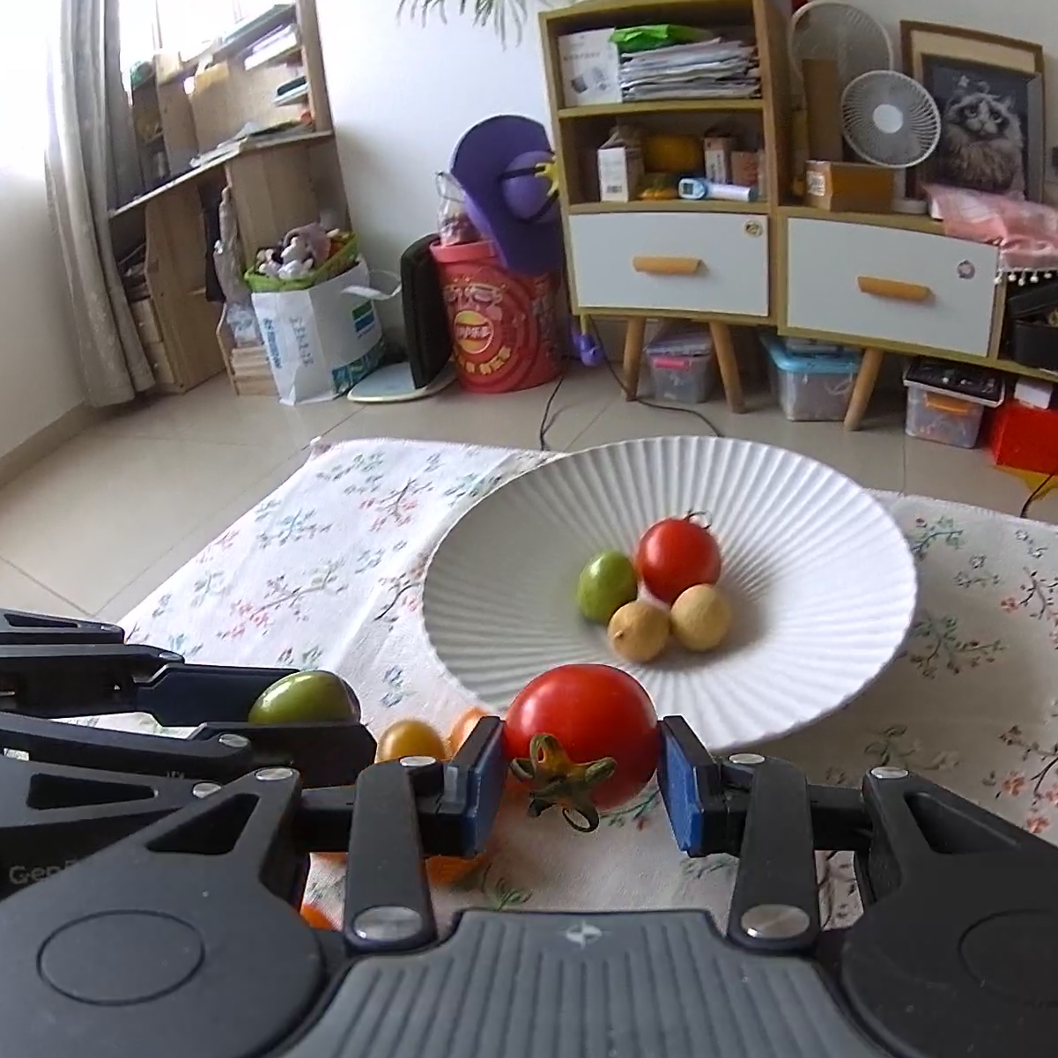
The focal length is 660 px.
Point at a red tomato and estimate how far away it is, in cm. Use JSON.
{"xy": [676, 555], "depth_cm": 28.5}
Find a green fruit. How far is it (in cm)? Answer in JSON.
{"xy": [608, 582], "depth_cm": 28.0}
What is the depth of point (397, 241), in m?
1.512
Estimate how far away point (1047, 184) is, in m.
0.841
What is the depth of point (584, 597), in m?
0.287
